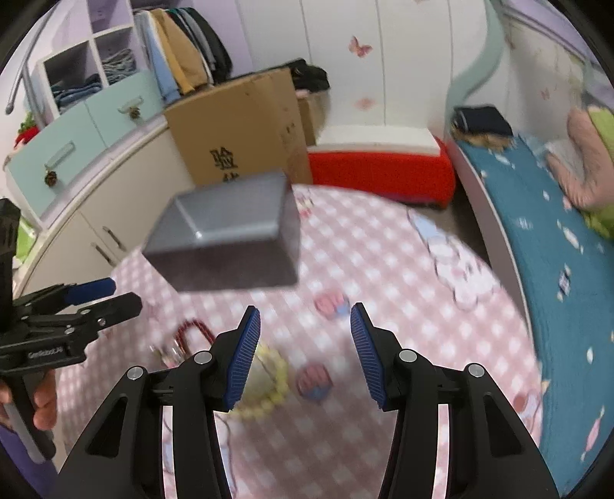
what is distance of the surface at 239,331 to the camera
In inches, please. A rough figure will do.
4
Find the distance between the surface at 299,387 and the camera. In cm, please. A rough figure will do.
16
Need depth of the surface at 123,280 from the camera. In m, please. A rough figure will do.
0.28
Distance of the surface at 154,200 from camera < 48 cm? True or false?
false
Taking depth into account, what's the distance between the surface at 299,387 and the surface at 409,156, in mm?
1163
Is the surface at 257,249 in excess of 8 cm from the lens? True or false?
true
